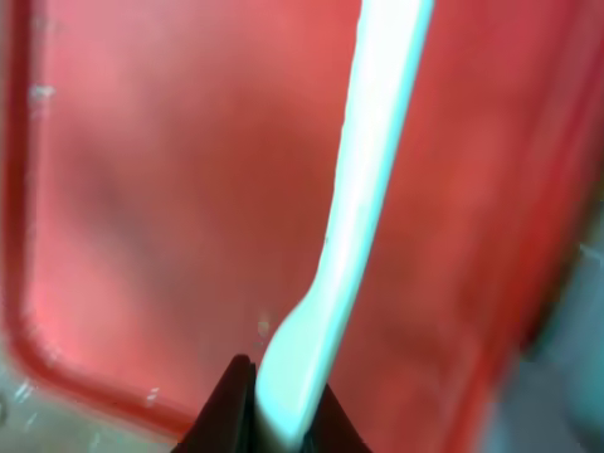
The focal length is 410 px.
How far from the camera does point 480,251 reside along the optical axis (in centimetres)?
20.5

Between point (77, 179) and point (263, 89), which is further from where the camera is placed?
point (77, 179)

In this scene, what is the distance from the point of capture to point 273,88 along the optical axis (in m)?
0.208

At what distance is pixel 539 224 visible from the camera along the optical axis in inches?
7.76

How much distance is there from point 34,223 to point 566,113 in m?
0.298

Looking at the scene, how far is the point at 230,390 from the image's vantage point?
0.239 ft

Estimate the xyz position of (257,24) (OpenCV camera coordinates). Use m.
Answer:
(-0.023, -0.101, 0.202)

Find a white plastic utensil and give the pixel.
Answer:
(371,164)

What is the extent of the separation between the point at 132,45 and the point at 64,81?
4.9 centimetres

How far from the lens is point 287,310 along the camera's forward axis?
0.231 meters

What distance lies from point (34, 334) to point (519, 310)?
300mm

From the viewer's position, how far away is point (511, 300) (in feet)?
0.679

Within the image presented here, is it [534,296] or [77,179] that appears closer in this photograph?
[534,296]

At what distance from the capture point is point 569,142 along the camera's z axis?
184 millimetres

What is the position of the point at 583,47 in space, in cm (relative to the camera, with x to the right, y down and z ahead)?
(11.9, -7.6, 18.0)

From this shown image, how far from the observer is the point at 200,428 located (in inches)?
2.37

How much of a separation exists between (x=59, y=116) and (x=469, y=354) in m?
0.266

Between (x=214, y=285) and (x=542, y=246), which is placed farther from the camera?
(x=214, y=285)
